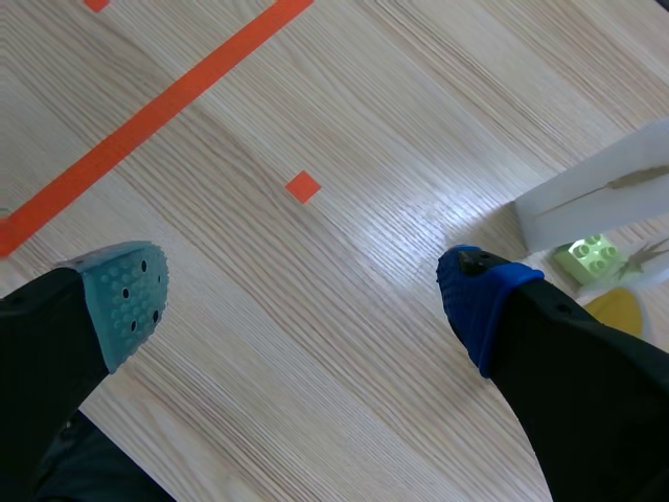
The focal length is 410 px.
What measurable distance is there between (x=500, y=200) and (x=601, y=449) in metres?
0.29

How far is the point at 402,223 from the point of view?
1.049 feet

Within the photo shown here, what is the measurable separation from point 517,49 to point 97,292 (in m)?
0.40

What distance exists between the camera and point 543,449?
8.2 centimetres

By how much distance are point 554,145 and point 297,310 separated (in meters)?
0.26

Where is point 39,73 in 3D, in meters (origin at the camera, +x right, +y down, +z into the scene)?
(-0.221, -0.129, 0.296)

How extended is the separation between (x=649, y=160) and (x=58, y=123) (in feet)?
1.25

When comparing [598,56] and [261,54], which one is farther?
[598,56]

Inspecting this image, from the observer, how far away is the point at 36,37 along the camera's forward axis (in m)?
0.30

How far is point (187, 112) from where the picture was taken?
30.8 centimetres

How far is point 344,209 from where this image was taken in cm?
31.4

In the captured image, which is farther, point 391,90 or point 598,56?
point 598,56

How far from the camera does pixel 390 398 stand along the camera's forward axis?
11.51 inches

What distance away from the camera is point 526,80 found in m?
0.36

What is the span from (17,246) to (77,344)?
0.25 meters

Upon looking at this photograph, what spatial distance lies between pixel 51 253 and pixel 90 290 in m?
0.23

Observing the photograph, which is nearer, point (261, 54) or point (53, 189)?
point (53, 189)

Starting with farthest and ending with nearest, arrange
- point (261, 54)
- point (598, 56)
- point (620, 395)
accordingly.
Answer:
point (598, 56) > point (261, 54) > point (620, 395)

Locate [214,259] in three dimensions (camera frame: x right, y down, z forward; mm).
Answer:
(-89, 8, 291)

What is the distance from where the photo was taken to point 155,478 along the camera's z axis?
258 mm

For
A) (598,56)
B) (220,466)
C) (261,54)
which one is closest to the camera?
(220,466)

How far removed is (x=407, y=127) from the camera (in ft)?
1.10

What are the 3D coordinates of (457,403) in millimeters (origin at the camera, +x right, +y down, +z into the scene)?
(86, 114, 299)
